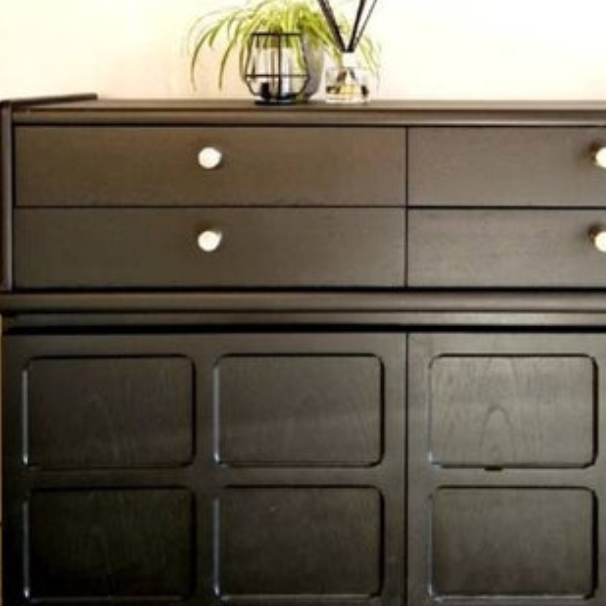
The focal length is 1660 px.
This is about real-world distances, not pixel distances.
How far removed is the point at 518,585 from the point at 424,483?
0.20 metres

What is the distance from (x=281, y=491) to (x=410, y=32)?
1.01 meters

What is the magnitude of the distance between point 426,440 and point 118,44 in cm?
108

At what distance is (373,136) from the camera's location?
7.54 feet

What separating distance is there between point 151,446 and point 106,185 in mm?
369

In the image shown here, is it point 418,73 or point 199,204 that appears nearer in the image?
point 199,204

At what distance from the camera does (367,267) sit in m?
2.32

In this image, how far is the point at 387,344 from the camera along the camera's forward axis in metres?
2.31

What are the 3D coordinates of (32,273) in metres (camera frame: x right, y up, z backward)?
(-0.38, 0.04, -2.32)

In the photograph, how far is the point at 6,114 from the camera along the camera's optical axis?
2298 millimetres

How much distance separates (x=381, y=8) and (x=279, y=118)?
751mm

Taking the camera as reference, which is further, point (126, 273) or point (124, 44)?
point (124, 44)

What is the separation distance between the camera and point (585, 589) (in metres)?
2.32

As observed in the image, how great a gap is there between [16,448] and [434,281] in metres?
0.63

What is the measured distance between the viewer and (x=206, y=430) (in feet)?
7.63

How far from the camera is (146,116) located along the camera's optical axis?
230 centimetres

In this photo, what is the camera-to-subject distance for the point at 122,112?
2.32 m

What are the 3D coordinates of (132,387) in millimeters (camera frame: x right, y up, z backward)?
(-238, -118, -2329)

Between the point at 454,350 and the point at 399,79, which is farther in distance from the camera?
the point at 399,79

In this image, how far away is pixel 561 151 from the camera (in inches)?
90.5

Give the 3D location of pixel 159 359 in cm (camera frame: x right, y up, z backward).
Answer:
(-20, -8, -233)
